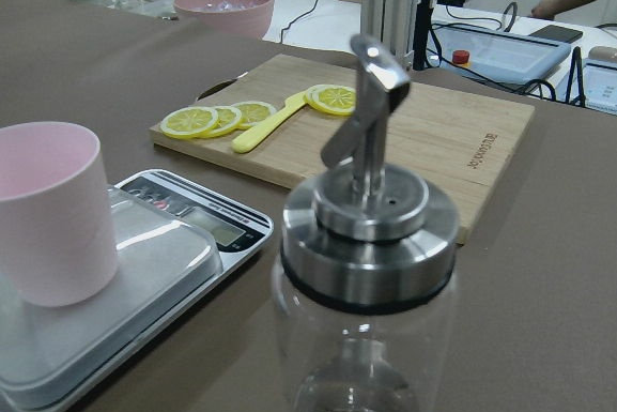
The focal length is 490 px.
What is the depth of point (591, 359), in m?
0.299
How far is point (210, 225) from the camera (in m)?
0.367
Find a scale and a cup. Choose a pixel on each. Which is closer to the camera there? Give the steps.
Scale: pixel (183, 235), depth ≈ 33.4 cm
Cup: pixel (48, 223), depth ≈ 23.6 cm
Depths: 23.6 < 33.4
Closer: cup
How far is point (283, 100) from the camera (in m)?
0.542
